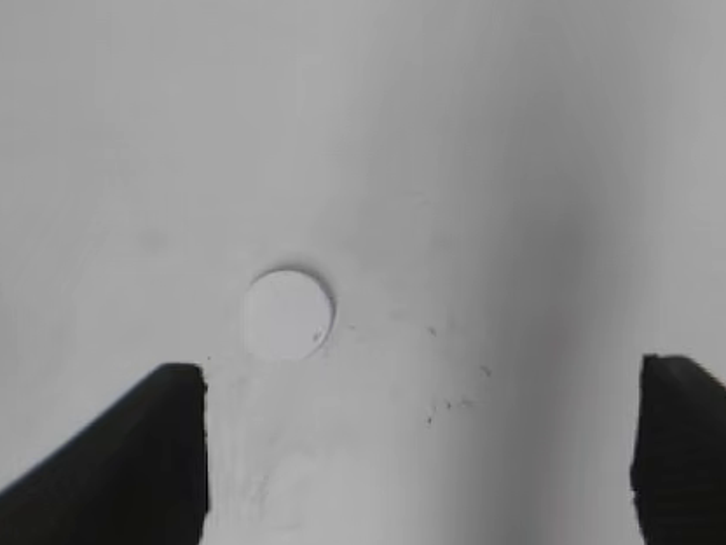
Q: Tell me how much farther the gripper must advance to line up with the cap located at 288,311.
A: roughly 22.3 cm
Q: Is the gripper currently to the right of the cap located at 288,311, so that it must move left? Reply YES or NO.
A: YES
